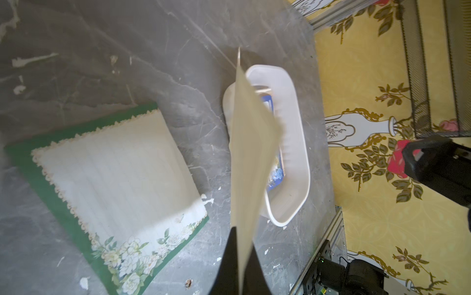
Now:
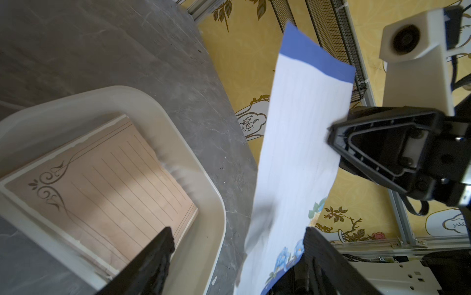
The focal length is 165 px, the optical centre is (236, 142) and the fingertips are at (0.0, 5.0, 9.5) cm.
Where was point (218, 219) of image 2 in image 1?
[304, 185]
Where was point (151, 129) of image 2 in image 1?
[280, 103]
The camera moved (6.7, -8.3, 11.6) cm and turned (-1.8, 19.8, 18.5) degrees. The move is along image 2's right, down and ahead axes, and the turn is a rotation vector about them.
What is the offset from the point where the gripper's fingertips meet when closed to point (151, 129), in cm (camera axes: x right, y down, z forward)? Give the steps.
Match in image 1: (280, 103)
Lens distortion: small
With the camera's turn undone = (280, 103) rotated by (1.8, -19.8, -18.5) degrees = (208, 96)
Parallax in x = 208 - 151 = 57 px
Pixels from centre = 208 - 236 = -28 px
Depth = (focal length × move right - pixels from centre × move ahead) / parallax = (165 × 6.7 - (-28) × 11.6) / 57 = (1105.5 - (-324.8)) / 57 = 1430.3 / 57 = 25.1 cm
Right of the camera = (x - centre x) × depth / focal length = (151 - 236) × 25.1 / 165 = -12.9 cm
Down from the camera = (y - centre y) × depth / focal length = (129 - 142) × 25.1 / 165 = -2.0 cm
From the fingertips = (right, down, depth) - fingertips = (-12.9, -2.0, 25.1) - (0.0, 5.0, 9.5) = (-12.9, -7.0, 15.6) cm
Between the fingers? no
